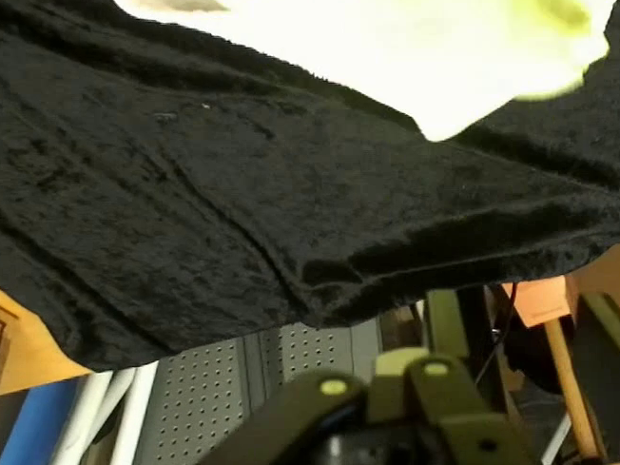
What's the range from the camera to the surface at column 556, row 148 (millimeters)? About 493 millimeters.
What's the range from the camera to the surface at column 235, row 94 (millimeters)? About 453 millimeters.
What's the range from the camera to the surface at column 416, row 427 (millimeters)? About 112 millimeters.
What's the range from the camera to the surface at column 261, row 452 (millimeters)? About 103 millimeters.
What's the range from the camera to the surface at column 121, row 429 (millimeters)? About 1442 millimeters.
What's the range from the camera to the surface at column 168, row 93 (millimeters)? About 455 millimeters.
